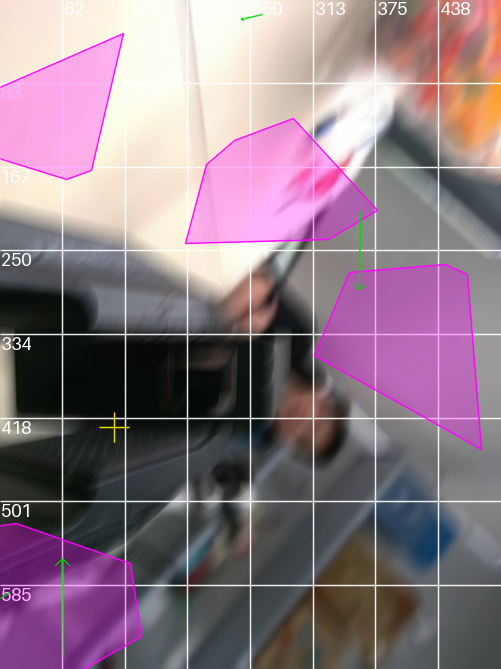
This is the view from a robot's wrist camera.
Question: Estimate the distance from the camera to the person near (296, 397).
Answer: 108.4 cm.

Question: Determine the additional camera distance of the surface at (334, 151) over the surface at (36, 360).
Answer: 44.6 cm.

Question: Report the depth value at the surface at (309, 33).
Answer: 33.4 cm.

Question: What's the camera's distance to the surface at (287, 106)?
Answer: 39.9 cm.

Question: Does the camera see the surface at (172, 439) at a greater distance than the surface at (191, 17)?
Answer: No.

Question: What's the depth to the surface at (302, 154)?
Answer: 53.2 cm.

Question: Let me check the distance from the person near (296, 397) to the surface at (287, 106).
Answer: 79.2 cm.

